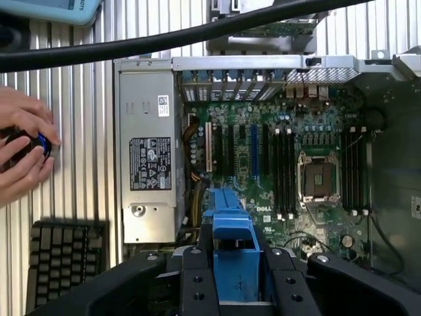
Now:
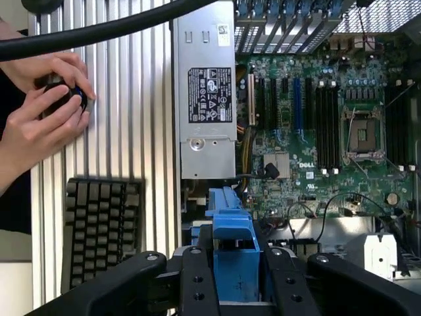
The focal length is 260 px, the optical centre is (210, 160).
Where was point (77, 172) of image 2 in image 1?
[44, 214]
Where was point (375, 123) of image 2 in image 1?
[332, 167]
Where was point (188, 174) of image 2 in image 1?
[130, 239]
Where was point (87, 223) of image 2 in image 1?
[50, 266]
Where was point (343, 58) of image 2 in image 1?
[299, 105]
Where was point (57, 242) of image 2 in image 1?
[24, 282]
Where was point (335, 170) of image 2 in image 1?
[290, 215]
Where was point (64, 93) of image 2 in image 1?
[26, 144]
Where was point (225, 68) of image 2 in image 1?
[165, 138]
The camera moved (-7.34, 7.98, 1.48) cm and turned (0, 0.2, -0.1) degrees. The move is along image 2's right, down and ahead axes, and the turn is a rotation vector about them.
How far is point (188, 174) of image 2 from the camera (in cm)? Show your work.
In image 1: (130, 239)
Lens distortion: small
With the camera's turn undone = (130, 239) rotated by (0, -0.2, 0.1) degrees = (129, 239)
Shift in y = 239 − 174 = 65 px
Pixels from centre = 239 − 160 = 79 px
Depth = (focal length × move down − pixels from centre × move ahead) ÷ shift = (260 × 7.98 − 79 × 1.48) ÷ 65 = (2074.8 − 116.92) ÷ 65 = 1957.88 ÷ 65 = 30.1 cm
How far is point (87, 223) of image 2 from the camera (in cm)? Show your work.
In image 1: (50, 266)
Lens distortion: small
With the camera's turn undone = (50, 266) rotated by (0, -0.2, 0.1) degrees = (49, 266)
Shift in y = 266 − 223 = 43 px
Pixels from centre = 266 − 160 = 106 px
Depth = (focal length × move down − pixels from centre × move ahead) ÷ shift = (260 × 7.98 − 106 × 1.48) ÷ 43 = (2074.8 − 156.88) ÷ 43 = 1917.92 ÷ 43 = 44.6 cm
